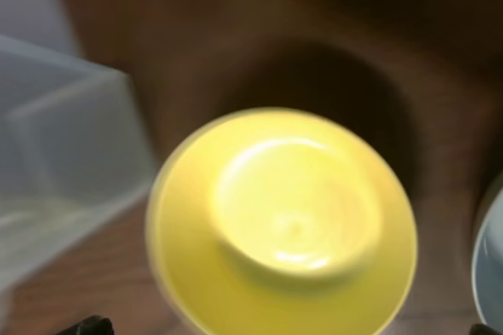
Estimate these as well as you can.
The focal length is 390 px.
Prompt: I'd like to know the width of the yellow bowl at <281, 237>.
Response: 12.1 centimeters

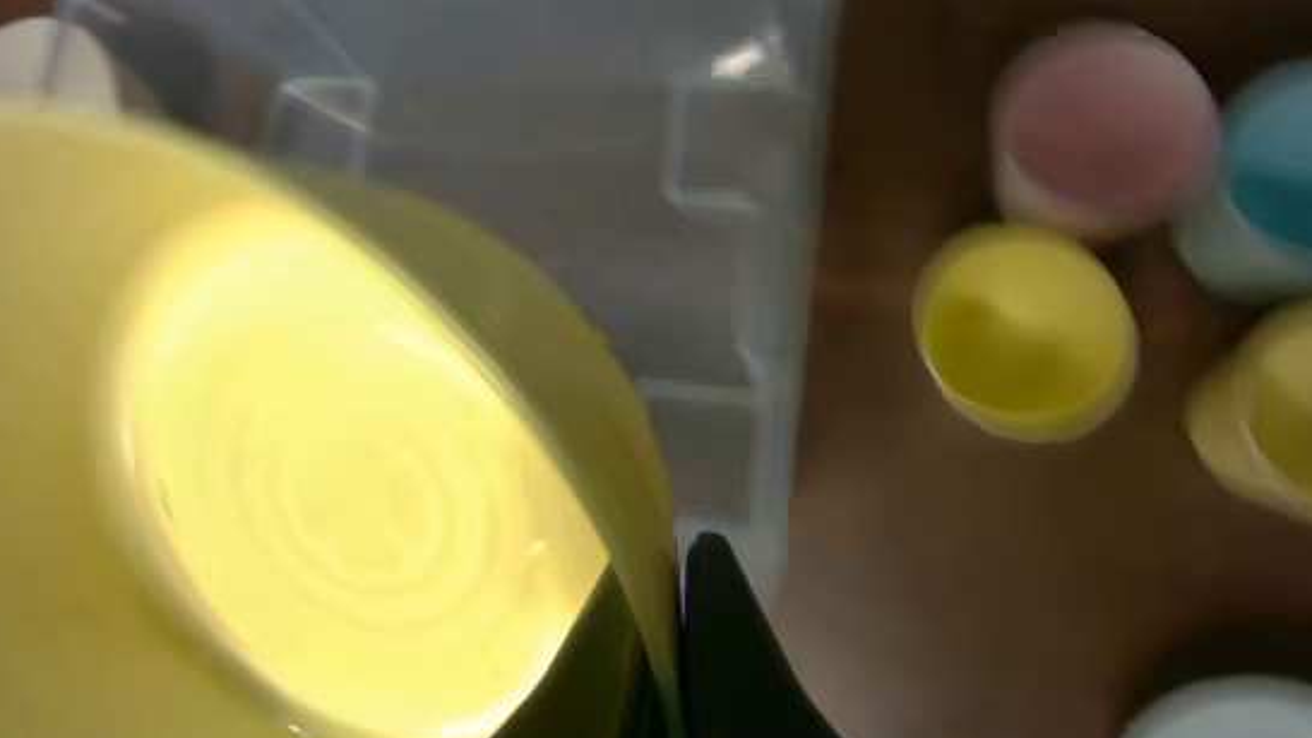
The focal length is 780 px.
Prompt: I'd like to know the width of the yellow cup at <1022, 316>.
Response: 7.8 centimeters

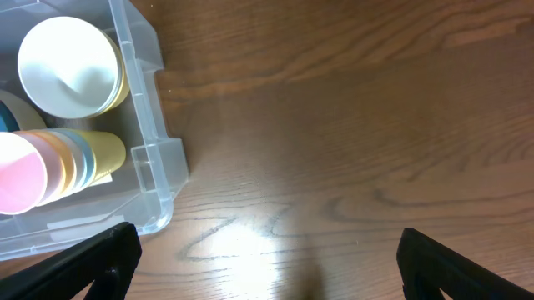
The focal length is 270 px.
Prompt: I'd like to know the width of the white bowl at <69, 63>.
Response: 11.6 centimeters

